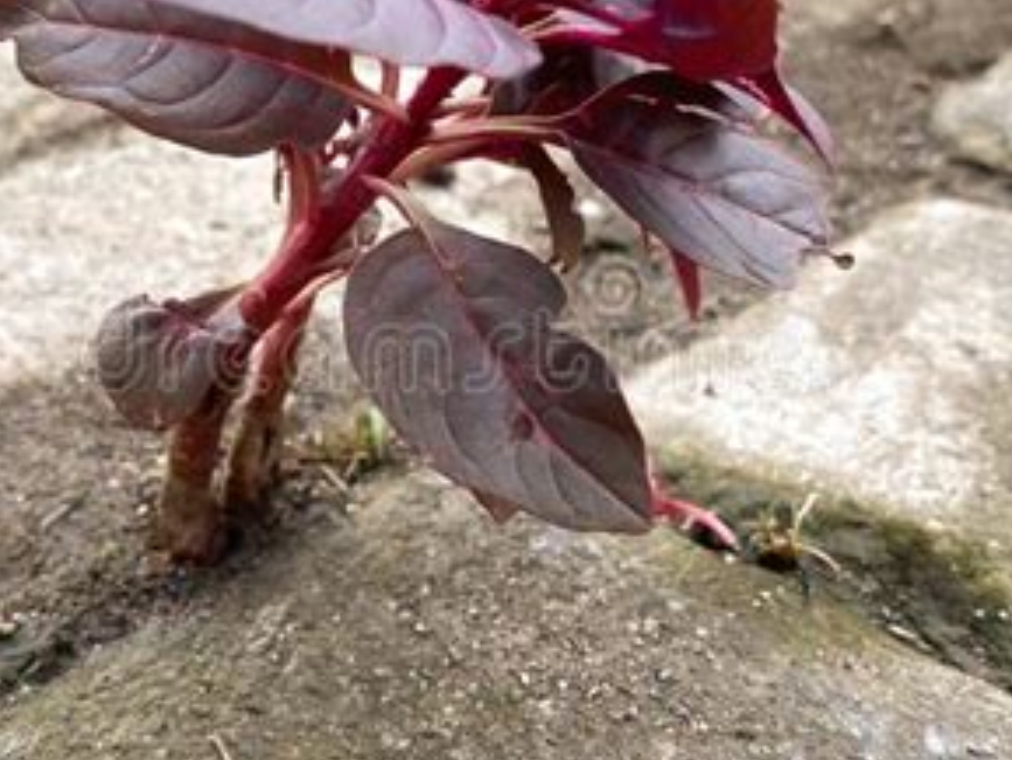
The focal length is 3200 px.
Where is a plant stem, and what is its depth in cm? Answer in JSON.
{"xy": [278, 337], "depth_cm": 42.0}
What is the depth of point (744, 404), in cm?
48.8
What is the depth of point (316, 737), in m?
0.408
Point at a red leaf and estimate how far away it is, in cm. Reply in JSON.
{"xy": [495, 380], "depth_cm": 37.4}
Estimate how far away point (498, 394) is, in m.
0.374
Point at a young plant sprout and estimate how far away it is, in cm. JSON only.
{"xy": [432, 75], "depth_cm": 38.8}
